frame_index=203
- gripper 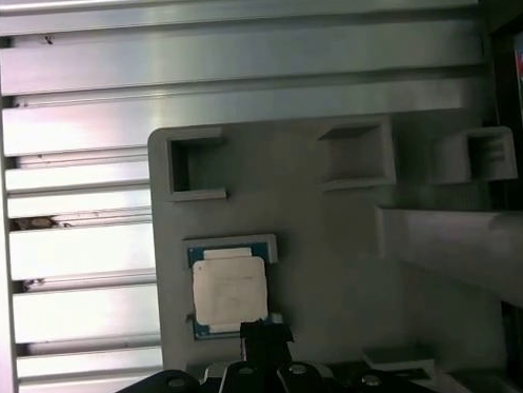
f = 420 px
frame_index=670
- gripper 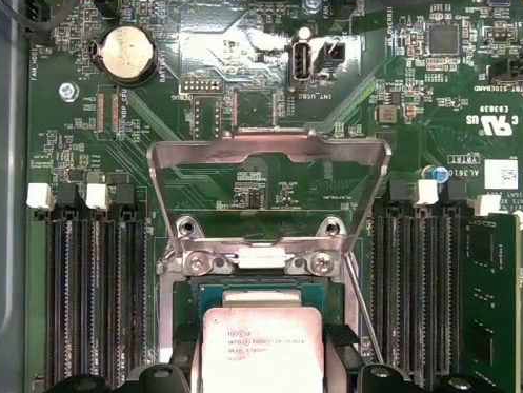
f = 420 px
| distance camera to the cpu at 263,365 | 146 millimetres |
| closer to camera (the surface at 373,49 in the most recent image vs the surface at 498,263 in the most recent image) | The surface at 498,263 in the most recent image |
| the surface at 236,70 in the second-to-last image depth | 269 millimetres |
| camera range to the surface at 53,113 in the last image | 157 millimetres |
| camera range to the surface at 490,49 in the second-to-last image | 266 millimetres |
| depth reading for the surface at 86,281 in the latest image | 157 millimetres |
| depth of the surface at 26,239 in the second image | 156 millimetres |
